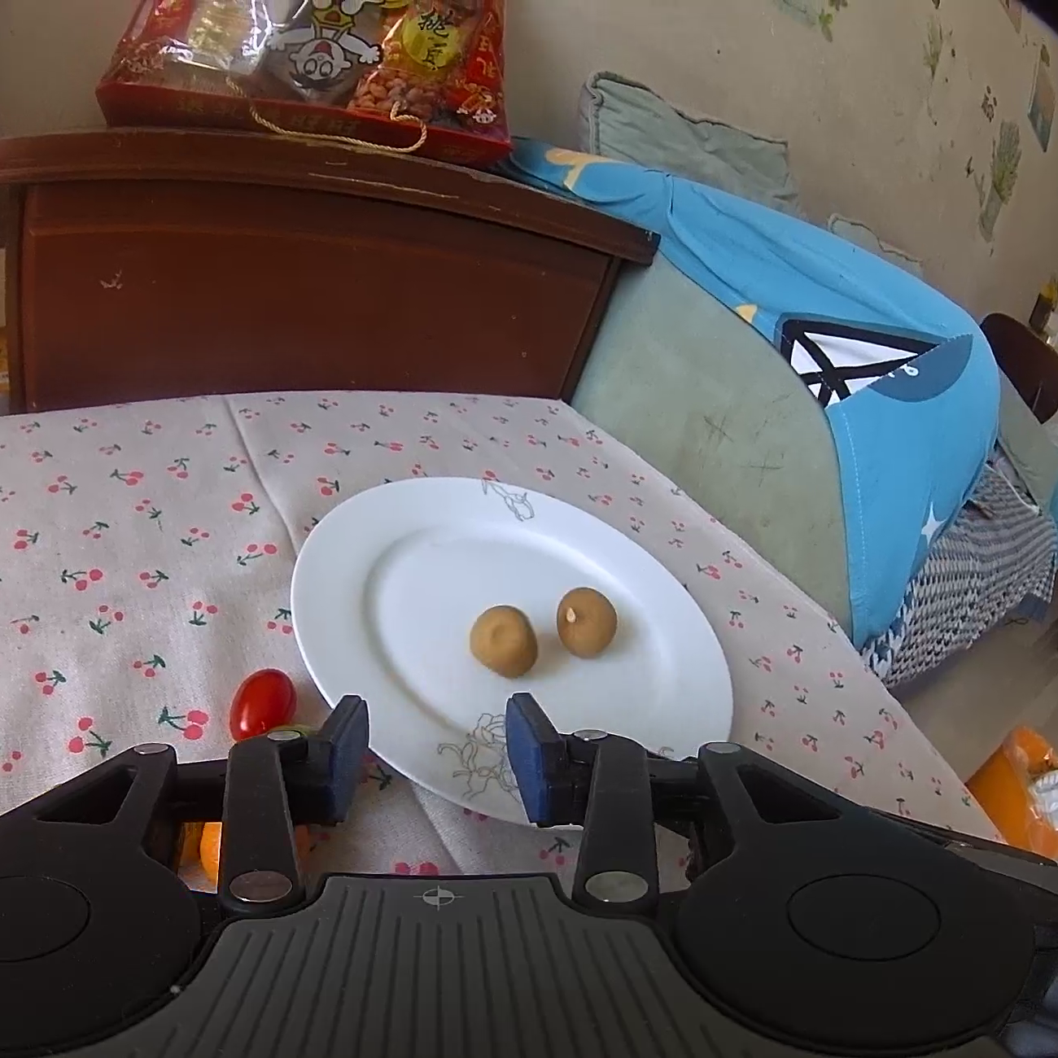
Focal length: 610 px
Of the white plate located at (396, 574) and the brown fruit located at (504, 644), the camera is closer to the brown fruit.
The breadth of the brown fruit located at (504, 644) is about 1.1 inches.
